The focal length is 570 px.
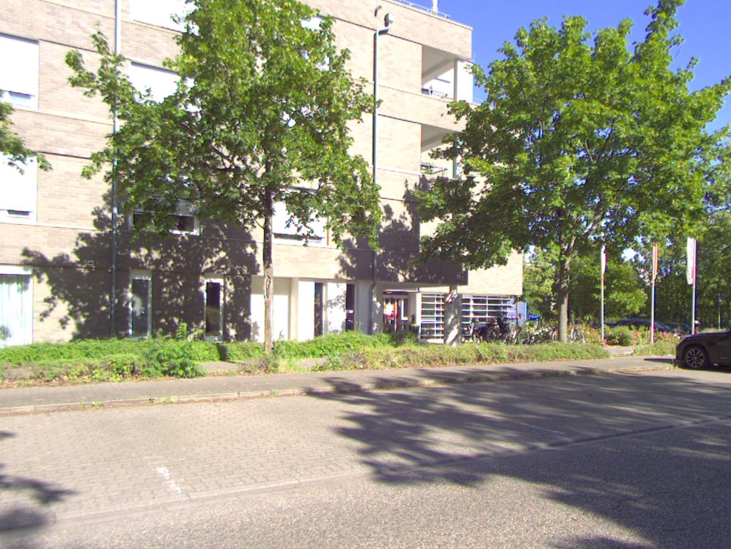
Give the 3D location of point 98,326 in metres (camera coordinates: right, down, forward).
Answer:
(-7.41, 1.39, 15.64)

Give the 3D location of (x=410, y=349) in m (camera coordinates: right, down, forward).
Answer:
(1.11, 1.78, 14.22)

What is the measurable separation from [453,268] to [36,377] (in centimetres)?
1572

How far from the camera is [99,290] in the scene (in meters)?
15.7

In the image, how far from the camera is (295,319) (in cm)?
1904

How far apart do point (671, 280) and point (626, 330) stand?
27358mm

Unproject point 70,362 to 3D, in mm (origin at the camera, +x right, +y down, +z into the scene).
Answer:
(-5383, 1547, 10235)

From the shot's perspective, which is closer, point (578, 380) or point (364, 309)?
point (578, 380)

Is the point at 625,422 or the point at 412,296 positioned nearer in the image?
the point at 625,422

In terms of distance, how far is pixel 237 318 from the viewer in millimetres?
17770

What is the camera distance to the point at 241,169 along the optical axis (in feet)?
37.2

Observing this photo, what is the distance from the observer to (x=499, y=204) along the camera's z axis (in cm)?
1753

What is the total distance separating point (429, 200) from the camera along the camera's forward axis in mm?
17026

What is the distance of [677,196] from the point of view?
14.5 metres

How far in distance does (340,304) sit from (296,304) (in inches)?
65.9

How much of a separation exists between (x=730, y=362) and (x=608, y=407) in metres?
9.69

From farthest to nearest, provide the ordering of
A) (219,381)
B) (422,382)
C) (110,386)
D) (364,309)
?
1. (364,309)
2. (422,382)
3. (219,381)
4. (110,386)

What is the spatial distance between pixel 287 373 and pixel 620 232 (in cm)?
1448

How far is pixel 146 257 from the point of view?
16352mm

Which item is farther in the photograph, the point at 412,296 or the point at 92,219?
the point at 412,296

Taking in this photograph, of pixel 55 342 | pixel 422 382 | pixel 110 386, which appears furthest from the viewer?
pixel 55 342

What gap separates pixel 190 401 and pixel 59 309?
8543 mm

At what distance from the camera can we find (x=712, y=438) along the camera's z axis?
7.01 meters
